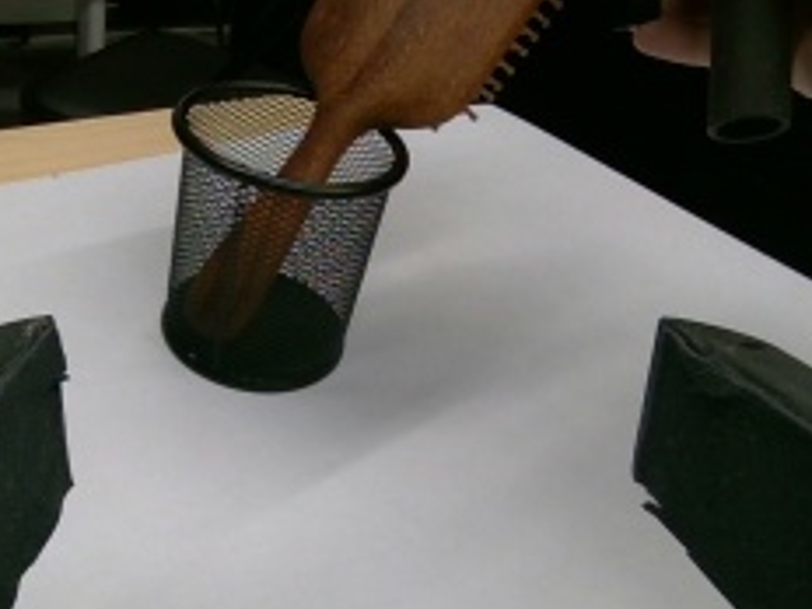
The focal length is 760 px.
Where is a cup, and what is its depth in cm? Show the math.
Location: (257, 316)
Opposite edges: (208, 375), (305, 94)
Apparent span = √((305 - 208)² + (375 - 94)²) = 297 px
Real span ≈ 12.6 cm
Distance from the camera = focal length · real span / apparent span = 760 · 12.6 / 297 = 32.2 cm
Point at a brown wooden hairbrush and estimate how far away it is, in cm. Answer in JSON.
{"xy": [425, 12], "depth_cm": 28.1}
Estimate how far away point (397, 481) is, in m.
0.298
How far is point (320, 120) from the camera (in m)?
0.301
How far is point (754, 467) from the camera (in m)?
0.083
